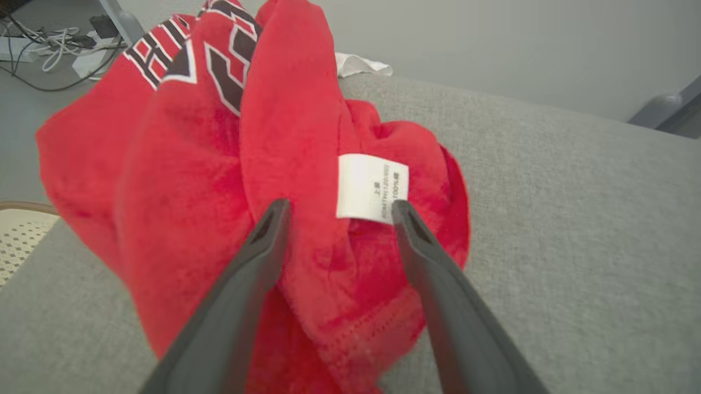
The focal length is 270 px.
If I'm looking through this camera, how far away is pixel (x=622, y=235)?
A: 7.0 inches
B: 10.2 inches
C: 4.8 inches
D: 3.3 inches

C

Tell me which of pixel (x=485, y=32) and pixel (x=574, y=313) is more distant from the lens.
A: pixel (x=485, y=32)
B: pixel (x=574, y=313)

A

I'd like the distance from the camera to pixel (x=510, y=283).
A: 3.0 inches
B: 4.5 inches
C: 6.5 inches

B

